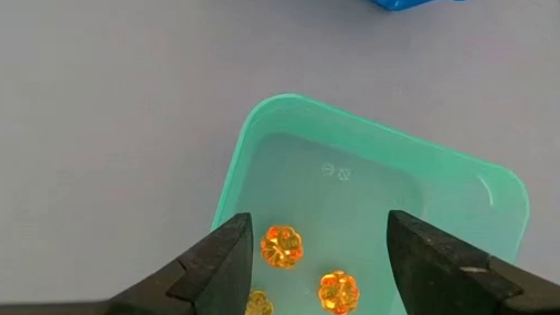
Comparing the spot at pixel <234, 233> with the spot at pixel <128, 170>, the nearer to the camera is the spot at pixel <234, 233>.
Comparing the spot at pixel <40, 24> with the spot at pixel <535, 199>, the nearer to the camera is the spot at pixel <40, 24>.
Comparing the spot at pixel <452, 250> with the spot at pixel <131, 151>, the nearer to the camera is the spot at pixel <452, 250>.
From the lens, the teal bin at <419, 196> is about 8.3 in away.
